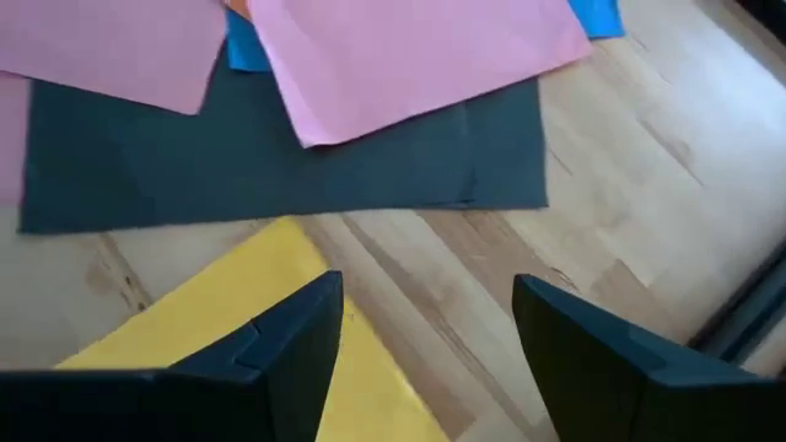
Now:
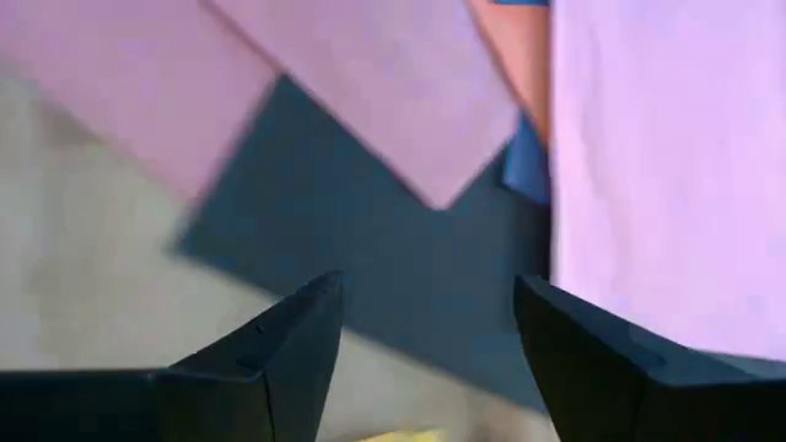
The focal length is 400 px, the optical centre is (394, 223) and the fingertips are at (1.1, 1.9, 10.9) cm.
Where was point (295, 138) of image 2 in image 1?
[66, 116]
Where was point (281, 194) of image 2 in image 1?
[77, 160]
